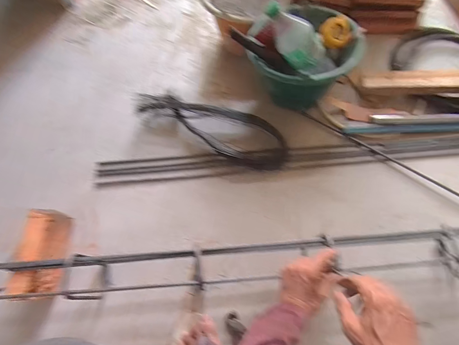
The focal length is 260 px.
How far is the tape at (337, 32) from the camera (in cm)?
66.4
